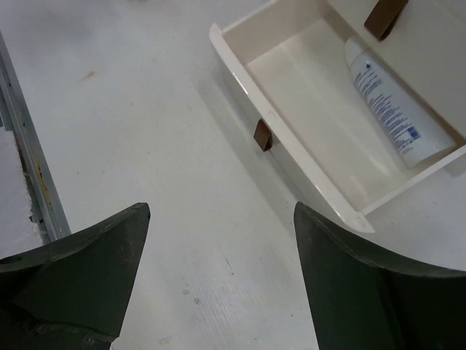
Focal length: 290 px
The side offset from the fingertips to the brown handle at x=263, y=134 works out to 36 mm right.
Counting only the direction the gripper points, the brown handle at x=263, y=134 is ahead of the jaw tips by 139 mm.
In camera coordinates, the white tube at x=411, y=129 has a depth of 278 mm.
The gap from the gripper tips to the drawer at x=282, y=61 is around 289 mm.
